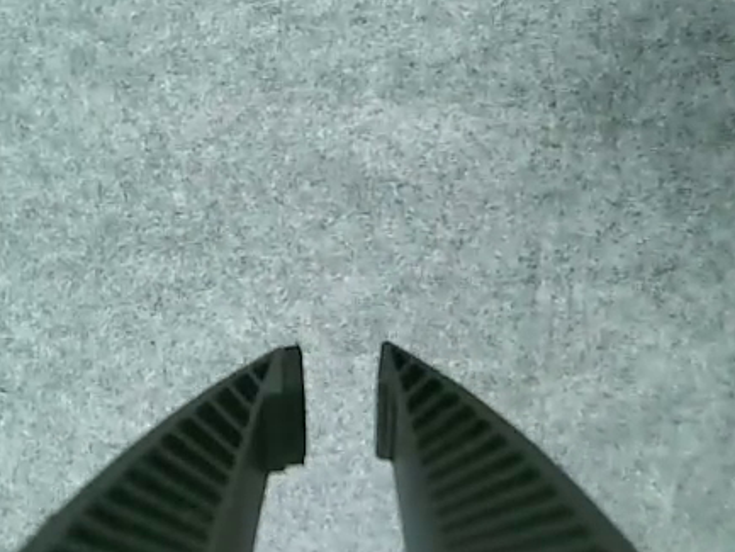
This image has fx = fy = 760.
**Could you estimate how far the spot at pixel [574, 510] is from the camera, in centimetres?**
8.9 centimetres

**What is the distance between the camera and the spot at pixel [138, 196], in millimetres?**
305 millimetres

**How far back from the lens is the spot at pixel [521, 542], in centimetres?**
8.6 centimetres

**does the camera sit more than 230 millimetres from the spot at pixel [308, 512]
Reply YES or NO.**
YES

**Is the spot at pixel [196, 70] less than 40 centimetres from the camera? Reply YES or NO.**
YES

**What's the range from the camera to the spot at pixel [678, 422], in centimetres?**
26.7 centimetres

